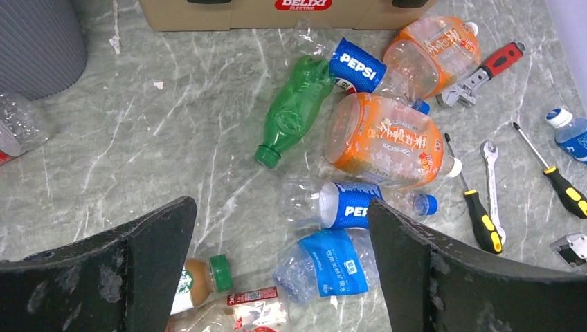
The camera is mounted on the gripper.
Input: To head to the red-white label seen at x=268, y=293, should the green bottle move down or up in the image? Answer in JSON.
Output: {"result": "down"}
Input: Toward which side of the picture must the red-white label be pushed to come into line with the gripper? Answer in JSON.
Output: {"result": "right"}
